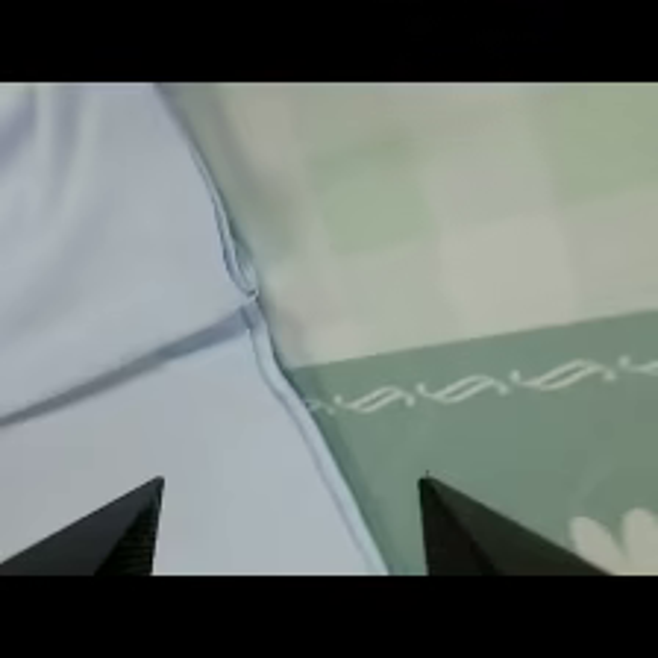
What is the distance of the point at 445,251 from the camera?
251 millimetres

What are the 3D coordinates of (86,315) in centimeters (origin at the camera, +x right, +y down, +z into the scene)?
(-9.8, -2.5, 33.3)

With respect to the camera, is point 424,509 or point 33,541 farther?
point 33,541

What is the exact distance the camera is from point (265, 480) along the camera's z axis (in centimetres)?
32.1

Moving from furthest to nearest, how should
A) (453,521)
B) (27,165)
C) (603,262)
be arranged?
(27,165) → (603,262) → (453,521)

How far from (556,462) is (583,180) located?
104 mm

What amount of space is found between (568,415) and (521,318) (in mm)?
40

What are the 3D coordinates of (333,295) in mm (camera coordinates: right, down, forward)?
(19, -29, 274)

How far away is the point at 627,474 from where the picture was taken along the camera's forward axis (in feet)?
0.814

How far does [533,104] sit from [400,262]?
2.75 inches

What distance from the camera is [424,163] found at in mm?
243

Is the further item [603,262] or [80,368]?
[80,368]

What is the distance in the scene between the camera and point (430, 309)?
0.259 metres

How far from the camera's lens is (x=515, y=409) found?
10.13 inches

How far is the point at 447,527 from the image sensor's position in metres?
0.171

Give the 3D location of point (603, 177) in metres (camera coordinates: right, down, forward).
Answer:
(0.104, -0.062, 0.221)

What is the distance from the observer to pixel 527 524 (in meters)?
0.272

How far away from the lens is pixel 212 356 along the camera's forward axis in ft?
1.015

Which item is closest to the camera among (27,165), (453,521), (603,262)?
(453,521)

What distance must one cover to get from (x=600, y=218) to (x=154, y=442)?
22.6cm

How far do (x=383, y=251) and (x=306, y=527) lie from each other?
0.453 feet

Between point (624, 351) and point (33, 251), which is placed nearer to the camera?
point (624, 351)

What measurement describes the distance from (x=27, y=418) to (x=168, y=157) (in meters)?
0.177
